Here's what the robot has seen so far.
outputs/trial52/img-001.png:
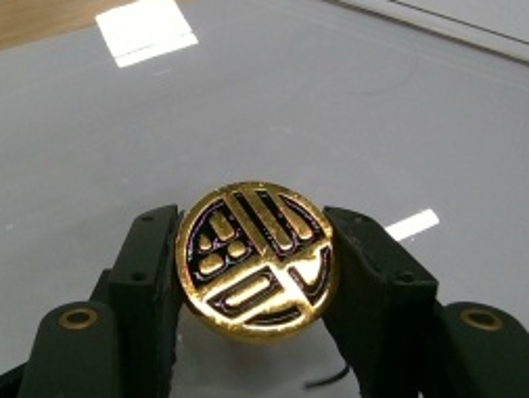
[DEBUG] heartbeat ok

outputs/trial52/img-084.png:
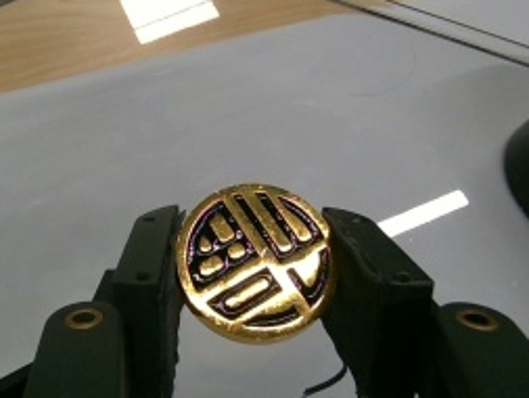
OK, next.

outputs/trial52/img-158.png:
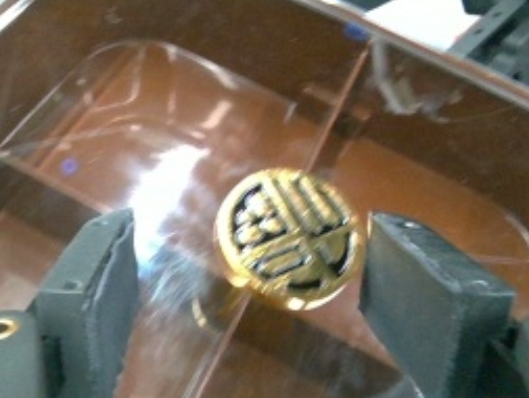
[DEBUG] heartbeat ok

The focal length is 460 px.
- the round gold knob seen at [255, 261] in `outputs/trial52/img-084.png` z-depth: 9.0 cm
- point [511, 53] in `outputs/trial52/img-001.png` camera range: 18.2 cm
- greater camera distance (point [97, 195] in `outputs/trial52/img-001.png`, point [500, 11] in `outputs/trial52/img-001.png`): point [500, 11] in `outputs/trial52/img-001.png`
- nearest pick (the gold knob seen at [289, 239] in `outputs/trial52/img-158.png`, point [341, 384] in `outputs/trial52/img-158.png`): the gold knob seen at [289, 239] in `outputs/trial52/img-158.png`
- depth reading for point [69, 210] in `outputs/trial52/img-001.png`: 12.8 cm
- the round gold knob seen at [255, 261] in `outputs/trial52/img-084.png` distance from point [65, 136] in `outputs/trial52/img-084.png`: 16.9 cm
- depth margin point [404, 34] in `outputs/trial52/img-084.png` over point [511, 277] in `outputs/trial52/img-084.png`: 7.1 cm
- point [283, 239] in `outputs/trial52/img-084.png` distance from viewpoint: 9.3 cm
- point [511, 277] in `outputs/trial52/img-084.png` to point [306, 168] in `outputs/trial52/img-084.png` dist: 11.1 cm
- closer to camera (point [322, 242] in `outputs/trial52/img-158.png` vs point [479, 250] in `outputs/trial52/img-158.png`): point [322, 242] in `outputs/trial52/img-158.png`
